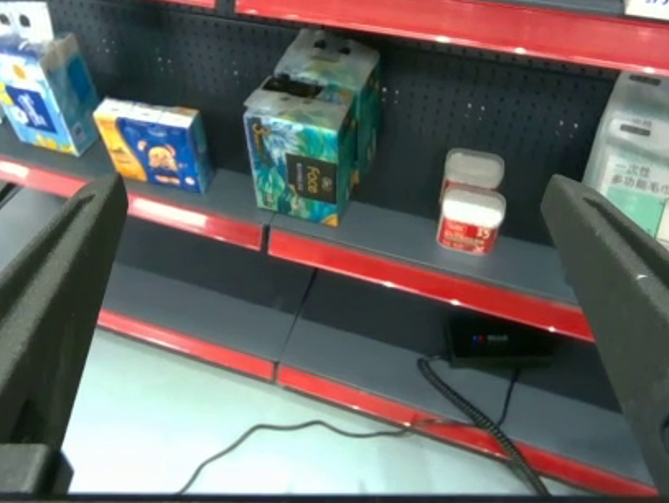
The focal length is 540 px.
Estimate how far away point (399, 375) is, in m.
1.005
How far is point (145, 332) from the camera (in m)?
1.083
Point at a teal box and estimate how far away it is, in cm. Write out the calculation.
Pixel: (37, 73)
Edge pixels: (19, 37), (80, 154)
Size in pixels = sqrt((80 - 19)**2 + (154 - 37)**2) = 132 px
True size ~ 19.8 cm
Distance from the camera = focal length * true size / size in pixels = 540 * 19.8 / 132 = 81.0 cm
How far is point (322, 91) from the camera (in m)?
0.729
